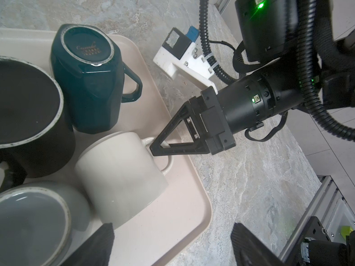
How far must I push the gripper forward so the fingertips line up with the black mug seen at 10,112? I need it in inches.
Measured along the approach axis, the fingertips are short of the black mug seen at 10,112 by 2.1 in.
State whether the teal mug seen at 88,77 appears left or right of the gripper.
To reach the teal mug seen at 88,77, the hand has to go left.
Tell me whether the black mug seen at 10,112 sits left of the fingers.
yes
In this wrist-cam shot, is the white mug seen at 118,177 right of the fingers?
no
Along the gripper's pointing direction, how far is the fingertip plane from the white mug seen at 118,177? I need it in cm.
The along-axis distance from the fingertips to the white mug seen at 118,177 works out to 6.1 cm.
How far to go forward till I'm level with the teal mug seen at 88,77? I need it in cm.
Along where the gripper points, the separation between its tips and the teal mug seen at 88,77 is 9.5 cm.
